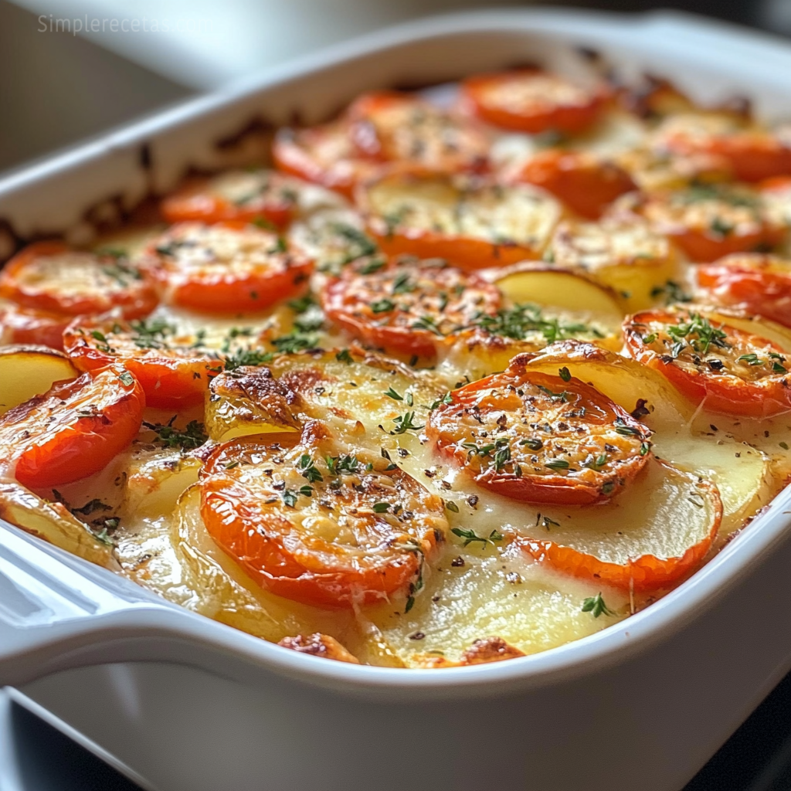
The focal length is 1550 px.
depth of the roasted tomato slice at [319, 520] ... 0.359 metres
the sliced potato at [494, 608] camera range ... 0.356 metres
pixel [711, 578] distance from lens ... 0.334 metres
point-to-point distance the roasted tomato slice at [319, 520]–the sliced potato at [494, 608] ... 0.045 metres
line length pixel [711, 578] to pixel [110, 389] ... 0.160 metres
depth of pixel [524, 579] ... 0.361 metres
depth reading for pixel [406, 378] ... 0.419 metres
